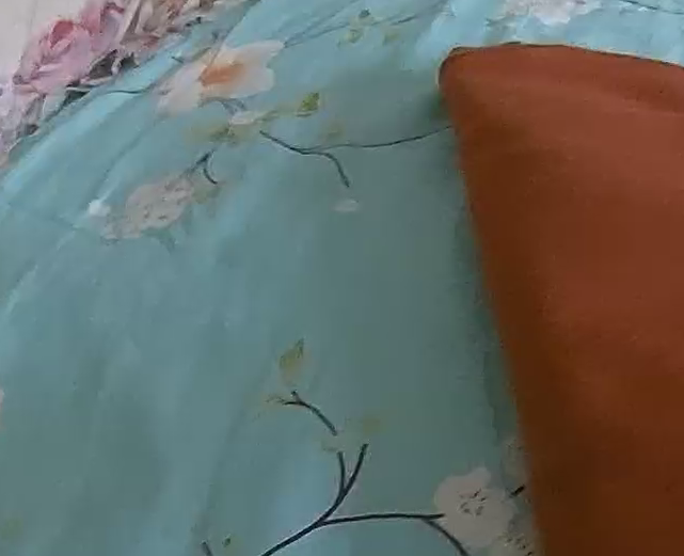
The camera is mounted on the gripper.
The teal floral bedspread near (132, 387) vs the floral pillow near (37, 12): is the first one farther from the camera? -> No
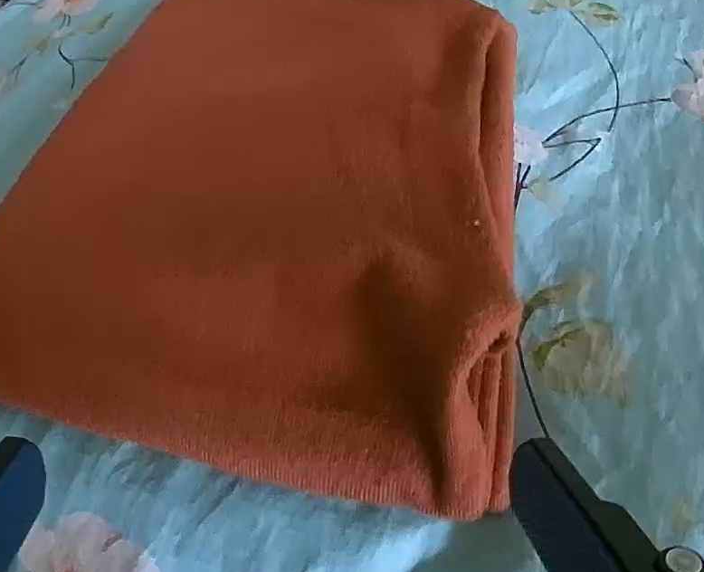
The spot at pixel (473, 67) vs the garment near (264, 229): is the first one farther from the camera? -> Yes
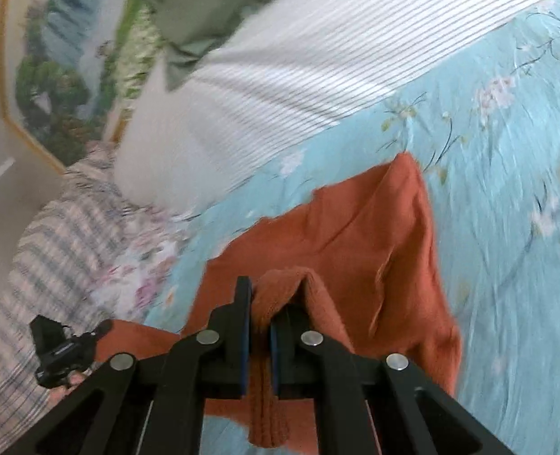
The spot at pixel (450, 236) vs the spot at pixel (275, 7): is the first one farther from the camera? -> No
